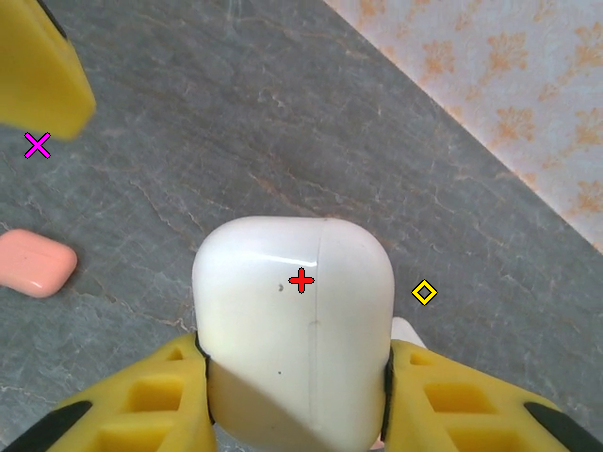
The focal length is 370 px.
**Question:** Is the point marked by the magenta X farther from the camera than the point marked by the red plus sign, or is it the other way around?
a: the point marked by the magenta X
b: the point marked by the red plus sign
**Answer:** a

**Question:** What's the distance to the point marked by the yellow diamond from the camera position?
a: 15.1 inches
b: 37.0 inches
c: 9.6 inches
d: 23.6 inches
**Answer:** a

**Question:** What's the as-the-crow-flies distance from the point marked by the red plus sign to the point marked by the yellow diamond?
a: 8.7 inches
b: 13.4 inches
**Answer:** b

